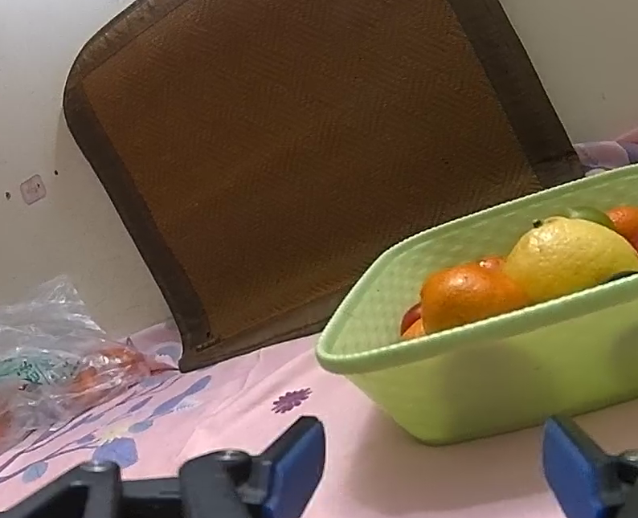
Estimate depth: the spot at pixel [371, 462].
A) 24.4 cm B) 45.0 cm C) 13.2 cm D) 7.2 cm
-> A)
Order the spot at pixel [468, 409] and the spot at pixel [55, 150] by distance to the camera: which is closest?
A) the spot at pixel [55, 150] B) the spot at pixel [468, 409]
-> B)
Could you check if the spot at pixel [472, 48] is closer to the camera than 70 cm?
A) No B) Yes
-> B)
Measure how far the spot at pixel [448, 185] and the spot at pixel [55, 150] are from each other.
A) 39.9 cm B) 56.4 cm
-> A)
